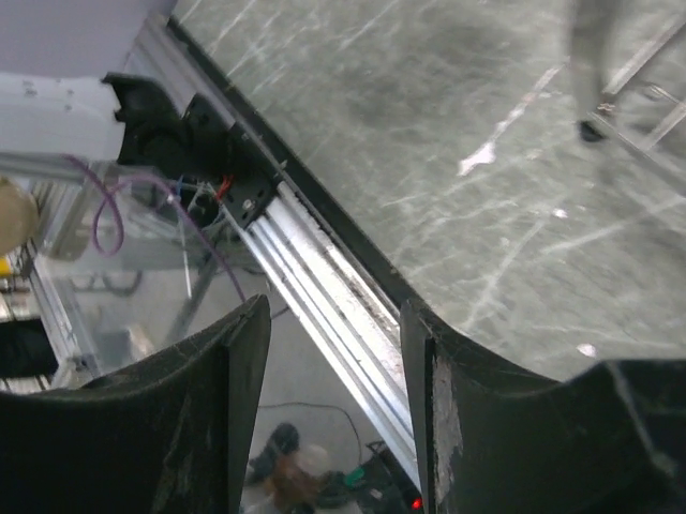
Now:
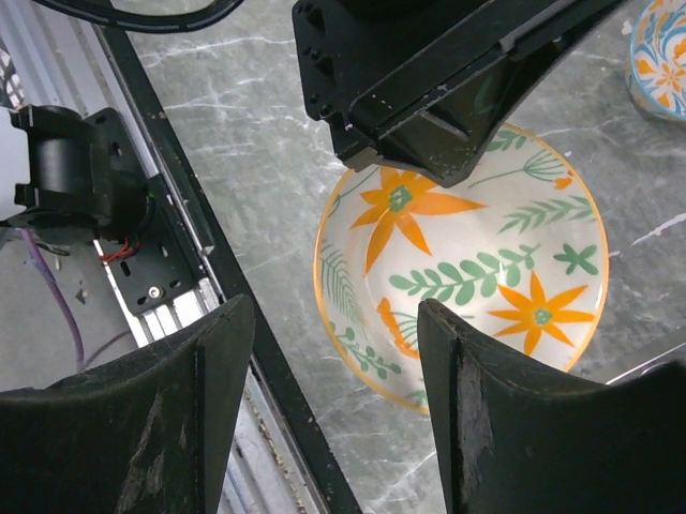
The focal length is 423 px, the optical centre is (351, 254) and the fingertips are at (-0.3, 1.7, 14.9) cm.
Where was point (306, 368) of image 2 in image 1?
[370, 222]
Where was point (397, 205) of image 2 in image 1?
out of view
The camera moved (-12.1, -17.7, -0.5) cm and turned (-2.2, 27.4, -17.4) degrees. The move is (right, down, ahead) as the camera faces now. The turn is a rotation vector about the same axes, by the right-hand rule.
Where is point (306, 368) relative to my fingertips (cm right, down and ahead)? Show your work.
Match in image 1: (370, 222)
Lens distortion: small
With the camera's turn undone = (370, 222) rotated by (2.2, -27.4, 17.4) degrees = (171, 177)
Shift in y = 177 - 368 = -191 px
Pixels from centre = 177 - 254 = -77 px
Depth = (focal length * move down - pixels from centre * move ahead) / shift = (423 * (-17.7) - (-77) * (-0.5)) / (-191) = (-7487.1 - 38.5) / (-191) = -7525.6 / (-191) = 39.4 cm
Right of the camera = (x - centre x) * depth / focal length = (306 - 351) * 39.4 / 423 = -4.2 cm
Down from the camera = (y - centre y) * depth / focal length = (368 - 254) * 39.4 / 423 = 10.6 cm
Offset = (right, down, depth) - fingertips = (-4.2, 10.6, 39.4) - (-0.3, 1.7, 14.9) = (-3.9, 8.9, 24.5) cm
Between the fingers? no
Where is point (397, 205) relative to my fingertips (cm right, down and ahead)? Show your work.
Match in image 1: out of view, so can't triangulate
Estimated depth ≈ 21.0 cm
Right of the camera = (x - centre x) * depth / focal length = (397 - 351) * 21.0 / 423 = 2.3 cm
Down from the camera = (y - centre y) * depth / focal length = (205 - 254) * 21.0 / 423 = -2.4 cm
Offset = (right, down, depth) - fingertips = (2.3, -2.4, 21.0) - (-0.3, 1.7, 14.9) = (2.6, -4.1, 6.1) cm
Between the fingers? no
